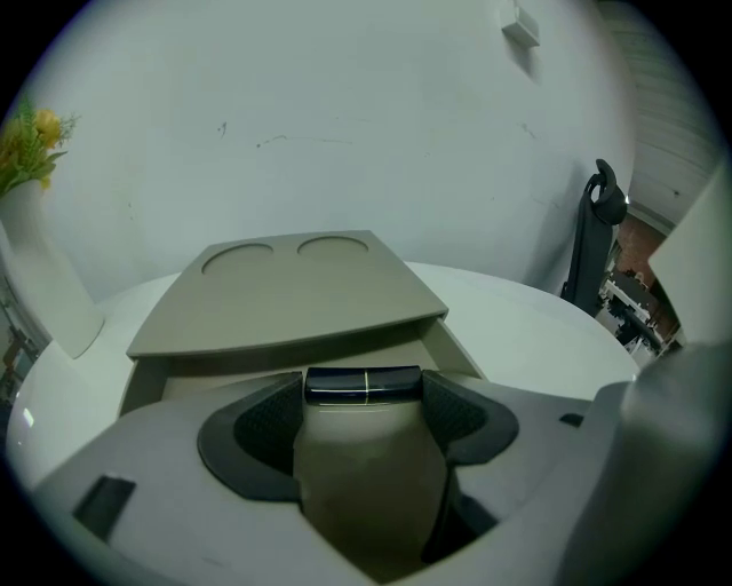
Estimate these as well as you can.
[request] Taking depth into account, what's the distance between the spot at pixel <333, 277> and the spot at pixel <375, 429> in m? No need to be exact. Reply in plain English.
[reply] A string stretched from the spot at pixel <333, 277> to the spot at pixel <375, 429> would measure 0.12 meters.
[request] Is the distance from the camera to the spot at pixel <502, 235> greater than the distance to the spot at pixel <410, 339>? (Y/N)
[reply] Y.
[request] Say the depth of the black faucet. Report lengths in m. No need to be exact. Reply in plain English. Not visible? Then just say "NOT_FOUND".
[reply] NOT_FOUND
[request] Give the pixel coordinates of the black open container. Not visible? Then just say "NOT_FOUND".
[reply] NOT_FOUND
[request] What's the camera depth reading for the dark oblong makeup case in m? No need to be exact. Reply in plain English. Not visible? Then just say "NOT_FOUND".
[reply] In this image, the depth of the dark oblong makeup case is roughly 0.09 meters.
